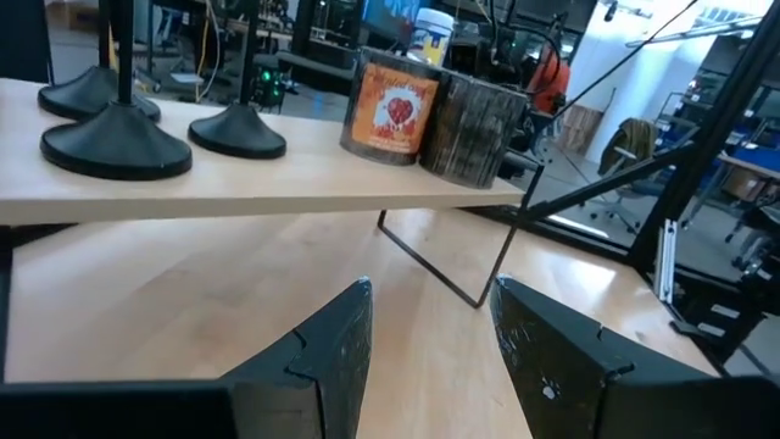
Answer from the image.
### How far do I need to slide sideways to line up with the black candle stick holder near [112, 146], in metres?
left 0.147 metres

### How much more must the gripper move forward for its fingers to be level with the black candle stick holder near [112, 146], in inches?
3.7 inches

